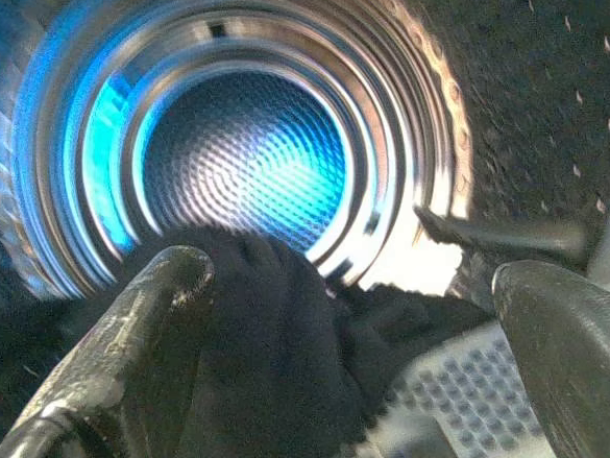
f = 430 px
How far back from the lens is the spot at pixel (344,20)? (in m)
0.574
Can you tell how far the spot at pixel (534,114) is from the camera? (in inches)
18.3
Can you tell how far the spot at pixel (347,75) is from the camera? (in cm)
61.0
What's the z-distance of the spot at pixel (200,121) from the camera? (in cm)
60.2
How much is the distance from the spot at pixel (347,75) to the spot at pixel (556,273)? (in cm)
58.0
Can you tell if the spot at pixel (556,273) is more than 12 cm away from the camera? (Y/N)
N
